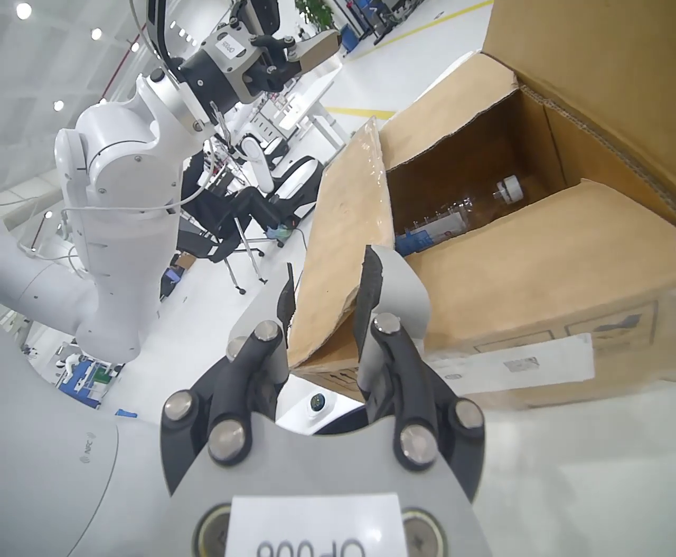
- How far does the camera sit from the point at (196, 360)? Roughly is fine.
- 245 centimeters.
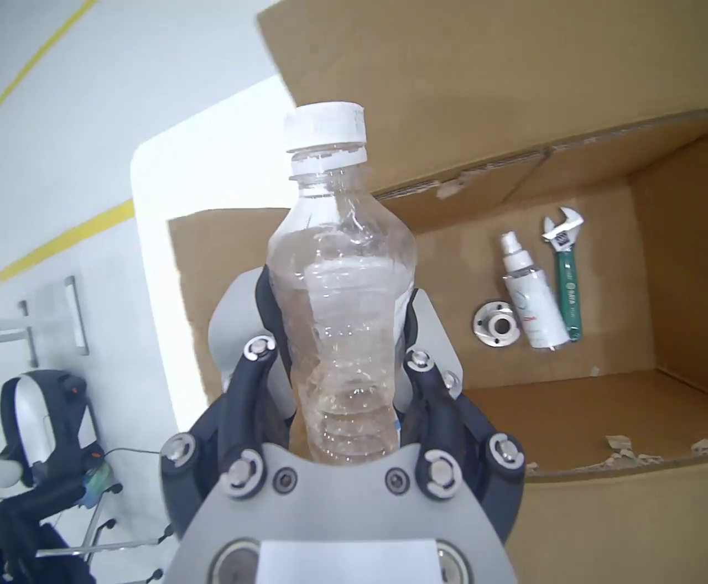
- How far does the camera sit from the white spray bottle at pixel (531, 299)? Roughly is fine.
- 28 centimeters.
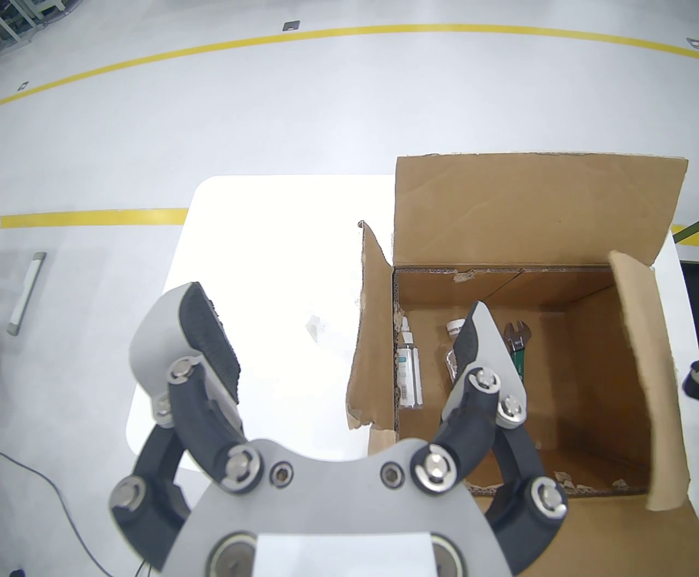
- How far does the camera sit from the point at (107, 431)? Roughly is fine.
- 104 centimeters.
